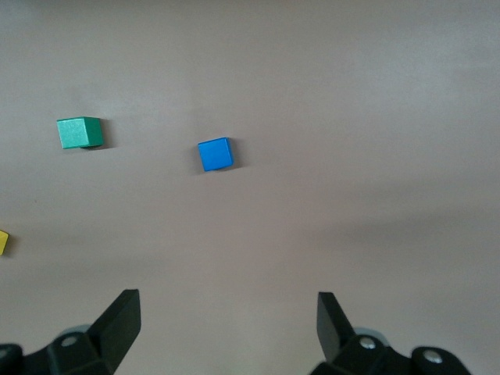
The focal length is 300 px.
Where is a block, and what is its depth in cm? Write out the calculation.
Location: (79, 132)
Edges: (78, 117), (82, 147)
Size in the image = √((82 − 78)² + (147 − 117)²) = 30 px
Physical size ≈ 5.1 cm
Distance from the camera = focal length × physical size ÷ size in the image = 300 × 5.1 ÷ 30 = 51.0 cm
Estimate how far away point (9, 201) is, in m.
0.588
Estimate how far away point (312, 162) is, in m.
0.562
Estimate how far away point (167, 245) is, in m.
0.595
